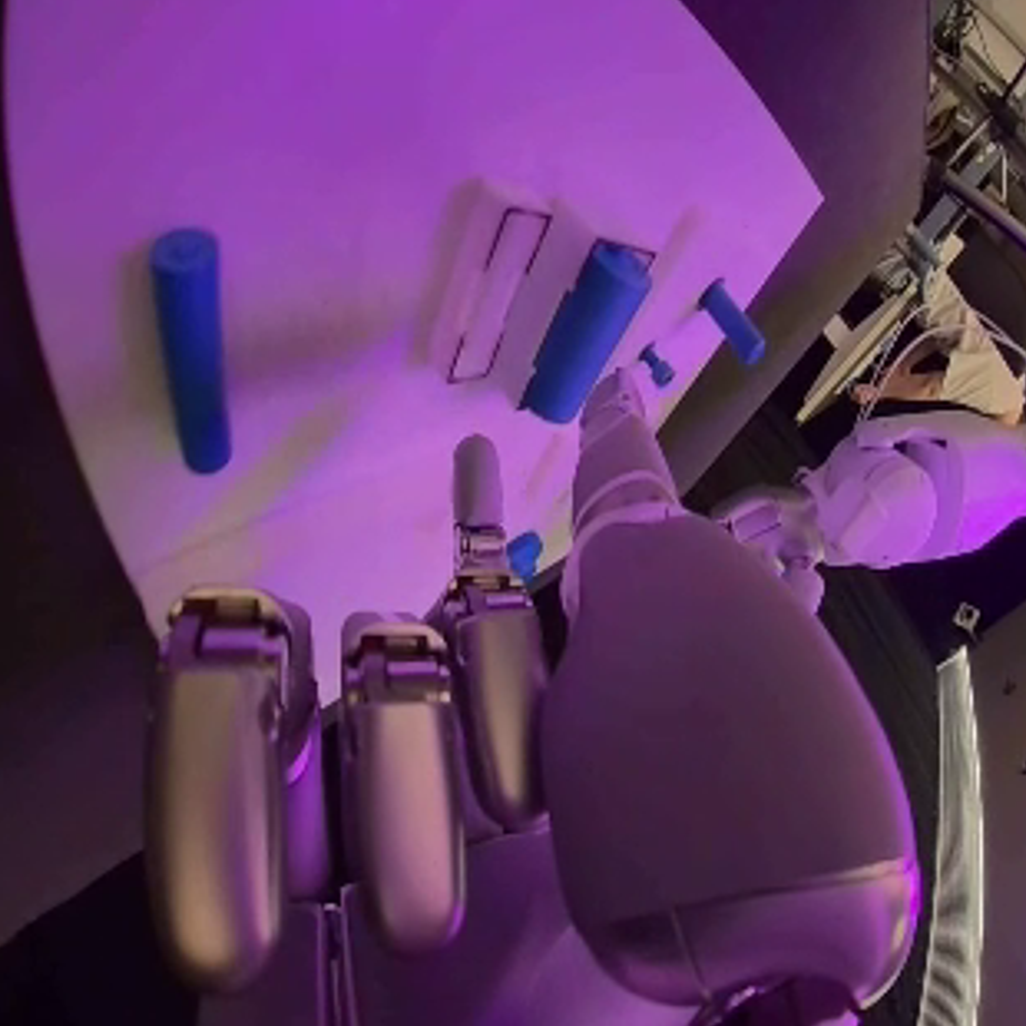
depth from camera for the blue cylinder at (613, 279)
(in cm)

I'd estimate 13cm.

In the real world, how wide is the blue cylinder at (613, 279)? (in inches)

I'd estimate 1in.

